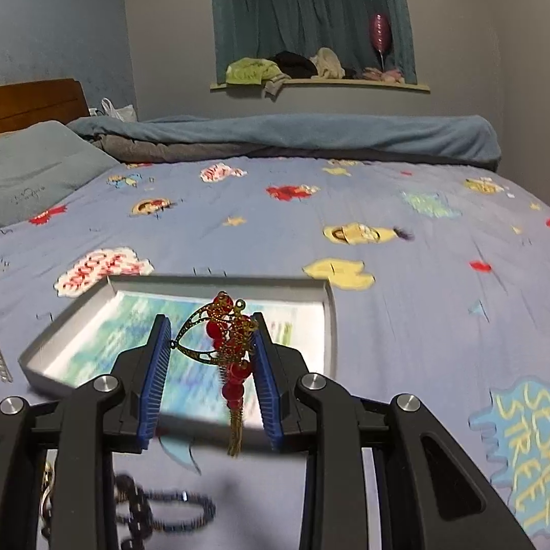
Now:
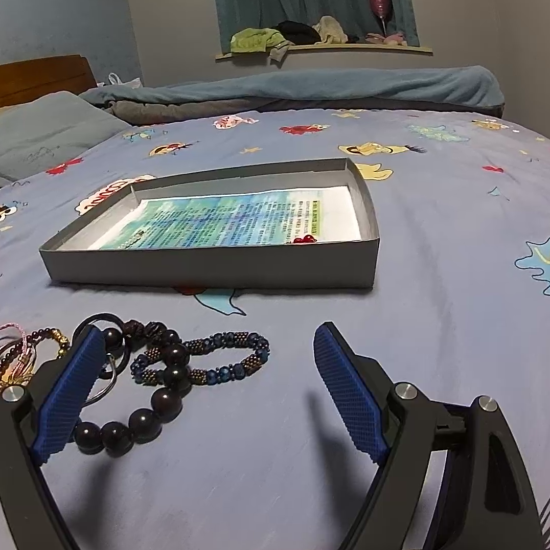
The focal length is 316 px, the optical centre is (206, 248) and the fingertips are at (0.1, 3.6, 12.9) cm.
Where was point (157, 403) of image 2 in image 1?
[125, 548]
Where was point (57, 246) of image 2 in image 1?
[33, 355]
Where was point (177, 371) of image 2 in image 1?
[140, 526]
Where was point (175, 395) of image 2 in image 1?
[138, 543]
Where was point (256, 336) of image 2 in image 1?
[206, 499]
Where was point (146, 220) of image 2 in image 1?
[121, 322]
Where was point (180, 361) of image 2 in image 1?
[143, 516]
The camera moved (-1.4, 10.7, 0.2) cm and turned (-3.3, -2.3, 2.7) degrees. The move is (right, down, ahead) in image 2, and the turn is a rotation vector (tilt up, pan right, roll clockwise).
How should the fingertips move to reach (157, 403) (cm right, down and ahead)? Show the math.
Match in image 1: (125, 548)
Lens distortion: too large to triangulate
Depth by eye ≈ 13.1 cm
Right of the camera ≈ -2.2 cm
Down from the camera ≈ 7.1 cm
Offset = (right, down, depth) − fingertips = (-2.2, 7.1, 13.1) − (0.1, 3.6, 12.9) = (-2.3, 3.5, 0.2) cm
Would closing now pinch that exact spot? no
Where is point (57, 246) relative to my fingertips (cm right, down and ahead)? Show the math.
Match in image 1: (33, 355)
Lens distortion: too large to triangulate
Depth by eye ≈ 30.4 cm
Right of the camera ≈ -15.6 cm
Down from the camera ≈ -0.2 cm
Offset = (right, down, depth) − fingertips = (-15.6, -0.2, 30.4) − (0.1, 3.6, 12.9) = (-15.7, -3.8, 17.5) cm
Would closing now pinch that exact spot? no
